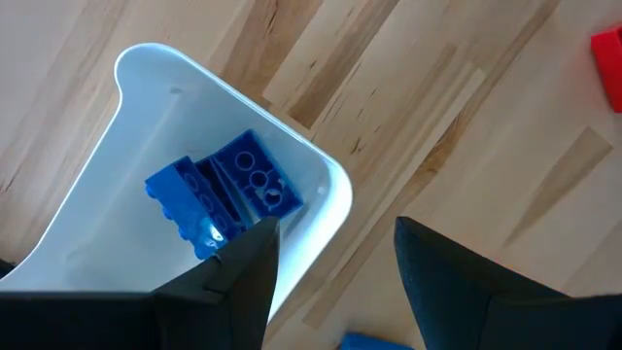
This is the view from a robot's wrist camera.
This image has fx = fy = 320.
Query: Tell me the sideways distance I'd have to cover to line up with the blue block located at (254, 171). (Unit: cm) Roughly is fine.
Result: Maybe 5 cm left.
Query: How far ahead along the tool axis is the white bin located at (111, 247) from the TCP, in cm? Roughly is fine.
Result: I'd say 12 cm.
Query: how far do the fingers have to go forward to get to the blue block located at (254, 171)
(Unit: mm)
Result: Around 100 mm to go.
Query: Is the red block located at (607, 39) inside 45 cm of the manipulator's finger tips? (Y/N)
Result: Y
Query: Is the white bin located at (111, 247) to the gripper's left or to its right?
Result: The white bin located at (111, 247)? left.
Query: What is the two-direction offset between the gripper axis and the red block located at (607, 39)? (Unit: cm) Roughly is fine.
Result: The gripper should go 20 cm right and 7 cm up.
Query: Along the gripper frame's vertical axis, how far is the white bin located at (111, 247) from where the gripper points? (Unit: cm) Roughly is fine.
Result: The up/down offset of the white bin located at (111, 247) from the tool axis, in the gripper's own frame, is 8 cm down.
